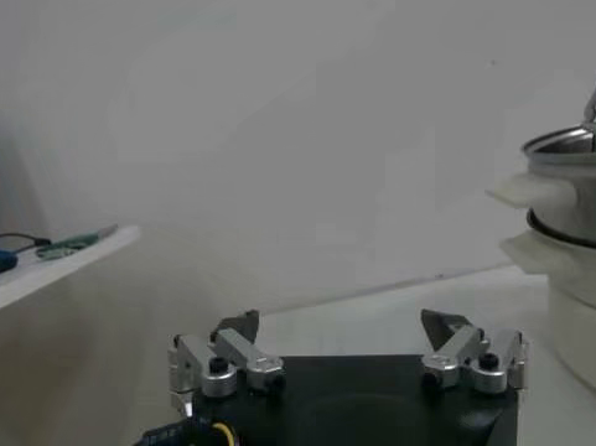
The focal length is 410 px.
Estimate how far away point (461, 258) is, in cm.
68.2
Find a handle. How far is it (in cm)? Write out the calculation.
Location: (527, 191)
Opposite edges: (487, 191), (575, 191)
Size in pixels = 575 - 487 = 88 px
Real size ≈ 7.5 cm
Depth = focal length × real size / size in pixels = 410 × 7.5 / 88 = 34.9 cm
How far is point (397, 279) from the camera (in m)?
0.697
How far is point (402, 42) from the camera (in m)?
0.613
